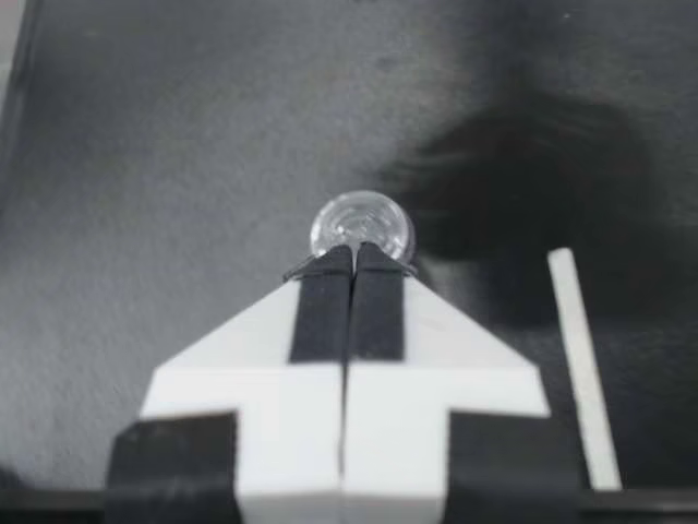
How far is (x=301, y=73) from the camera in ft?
1.32

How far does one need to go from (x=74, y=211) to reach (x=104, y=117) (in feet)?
0.22

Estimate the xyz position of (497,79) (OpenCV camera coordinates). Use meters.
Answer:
(0.079, -0.101, 0.363)

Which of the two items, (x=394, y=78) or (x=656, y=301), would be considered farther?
(x=394, y=78)

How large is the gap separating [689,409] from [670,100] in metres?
0.15

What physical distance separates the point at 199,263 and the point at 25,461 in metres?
0.13

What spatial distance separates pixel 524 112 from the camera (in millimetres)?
350

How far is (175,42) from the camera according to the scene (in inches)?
17.44

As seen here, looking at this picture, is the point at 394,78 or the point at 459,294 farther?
the point at 394,78

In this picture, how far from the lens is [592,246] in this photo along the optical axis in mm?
310

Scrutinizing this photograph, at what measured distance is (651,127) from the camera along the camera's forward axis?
0.33 m

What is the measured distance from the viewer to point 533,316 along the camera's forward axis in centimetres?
30.4

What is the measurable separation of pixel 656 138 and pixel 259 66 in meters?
0.22

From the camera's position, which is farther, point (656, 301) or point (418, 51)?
point (418, 51)

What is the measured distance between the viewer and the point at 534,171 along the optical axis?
1.095 feet

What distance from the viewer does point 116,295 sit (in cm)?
37.0

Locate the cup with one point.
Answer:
(362, 228)

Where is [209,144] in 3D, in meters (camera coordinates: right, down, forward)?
(-0.078, -0.073, 0.398)
